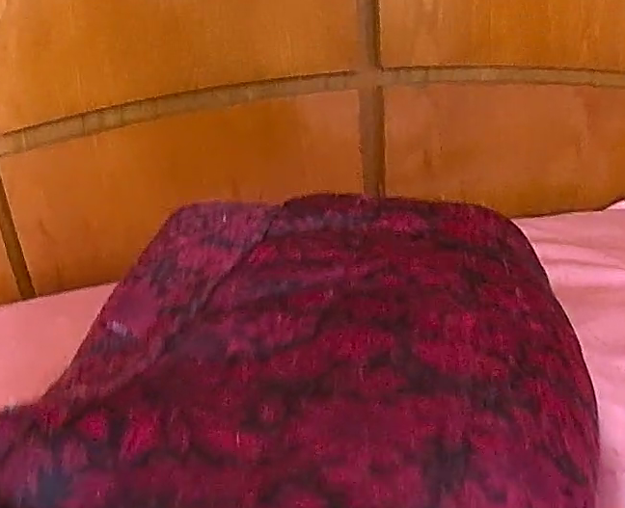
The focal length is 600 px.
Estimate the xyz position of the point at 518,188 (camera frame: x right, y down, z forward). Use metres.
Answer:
(0.250, -0.087, 0.699)

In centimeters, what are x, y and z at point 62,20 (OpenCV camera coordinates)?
(-22.6, -22.4, 48.4)

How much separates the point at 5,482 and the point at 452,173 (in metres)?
0.607

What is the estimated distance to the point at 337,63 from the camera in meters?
0.575

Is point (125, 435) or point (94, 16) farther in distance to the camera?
point (94, 16)

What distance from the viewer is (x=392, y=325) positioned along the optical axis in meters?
0.195

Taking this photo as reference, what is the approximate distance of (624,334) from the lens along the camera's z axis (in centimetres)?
36.5

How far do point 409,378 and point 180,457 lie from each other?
0.232ft

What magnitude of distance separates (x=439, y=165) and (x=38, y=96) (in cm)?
42.6

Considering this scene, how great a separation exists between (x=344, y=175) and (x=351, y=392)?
0.481m

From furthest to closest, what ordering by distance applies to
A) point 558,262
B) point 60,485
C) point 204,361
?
point 558,262 > point 204,361 > point 60,485

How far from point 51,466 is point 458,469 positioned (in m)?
0.109

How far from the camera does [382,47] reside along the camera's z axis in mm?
577

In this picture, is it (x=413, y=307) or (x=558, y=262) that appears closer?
(x=413, y=307)

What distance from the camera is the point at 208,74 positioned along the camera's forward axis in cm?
54.6

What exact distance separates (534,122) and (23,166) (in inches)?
22.03

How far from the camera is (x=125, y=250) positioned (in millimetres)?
596

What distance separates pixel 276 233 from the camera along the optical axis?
255 mm

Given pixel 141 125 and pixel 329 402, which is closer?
pixel 329 402

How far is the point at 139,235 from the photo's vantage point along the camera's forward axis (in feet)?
1.945

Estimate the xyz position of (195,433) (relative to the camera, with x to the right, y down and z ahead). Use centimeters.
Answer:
(-3.2, 4.8, 15.5)

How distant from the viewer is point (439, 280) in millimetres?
220

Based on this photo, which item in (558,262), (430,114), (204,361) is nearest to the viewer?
(204,361)
